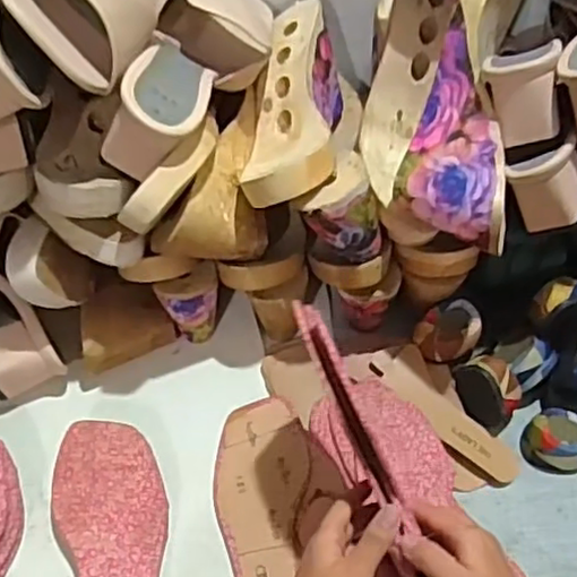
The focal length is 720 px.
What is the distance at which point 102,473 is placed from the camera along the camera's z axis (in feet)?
1.947

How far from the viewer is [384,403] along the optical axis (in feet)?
2.112

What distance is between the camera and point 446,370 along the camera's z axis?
2.221 feet

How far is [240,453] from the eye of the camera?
62.4 centimetres

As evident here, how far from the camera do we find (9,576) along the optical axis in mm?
560

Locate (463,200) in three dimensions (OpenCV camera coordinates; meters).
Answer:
(0.131, -0.061, 0.556)

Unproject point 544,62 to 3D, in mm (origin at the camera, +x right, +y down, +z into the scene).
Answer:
(185, -157, 555)

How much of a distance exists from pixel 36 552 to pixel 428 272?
0.408 m

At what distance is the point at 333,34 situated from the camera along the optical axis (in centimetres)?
73.2

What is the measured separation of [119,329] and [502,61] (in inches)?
15.17

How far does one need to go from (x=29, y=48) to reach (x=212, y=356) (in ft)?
1.015

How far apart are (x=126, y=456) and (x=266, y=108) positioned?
32.0 cm

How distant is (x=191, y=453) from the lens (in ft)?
2.071

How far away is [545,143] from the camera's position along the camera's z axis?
1.861 ft

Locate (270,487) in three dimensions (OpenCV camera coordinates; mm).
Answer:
(-15, 171, 600)

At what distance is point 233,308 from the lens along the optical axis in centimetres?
73.5

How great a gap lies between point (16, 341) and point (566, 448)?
493mm

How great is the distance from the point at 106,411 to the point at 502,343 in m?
0.382

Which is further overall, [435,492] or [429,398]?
[429,398]
